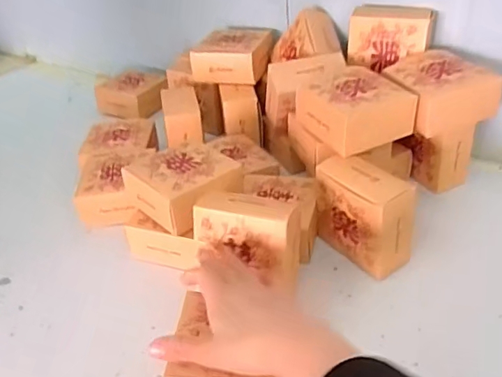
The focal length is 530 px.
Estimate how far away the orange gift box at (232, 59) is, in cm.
82.8
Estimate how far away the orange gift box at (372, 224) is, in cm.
58.7
